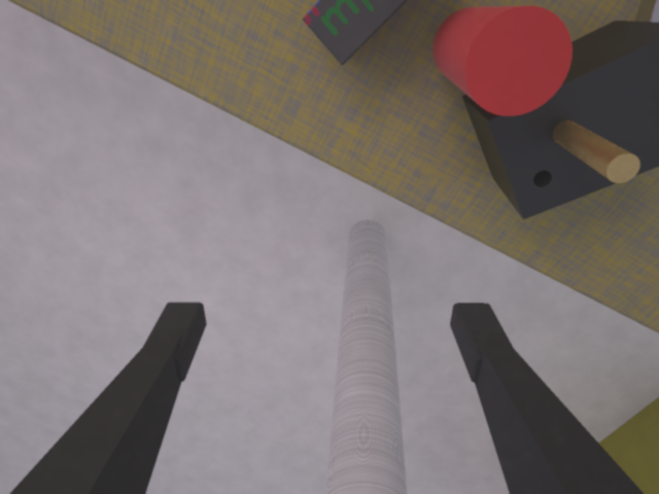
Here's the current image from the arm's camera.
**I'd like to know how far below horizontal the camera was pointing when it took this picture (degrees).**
61°

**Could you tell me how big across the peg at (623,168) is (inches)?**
0.3in

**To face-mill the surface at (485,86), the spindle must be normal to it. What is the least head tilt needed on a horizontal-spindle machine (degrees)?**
90°

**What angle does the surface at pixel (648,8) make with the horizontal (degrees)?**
89°

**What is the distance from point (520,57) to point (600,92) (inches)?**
1.7in

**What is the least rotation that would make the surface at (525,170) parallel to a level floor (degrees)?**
0°

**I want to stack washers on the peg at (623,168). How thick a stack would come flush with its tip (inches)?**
1.5in

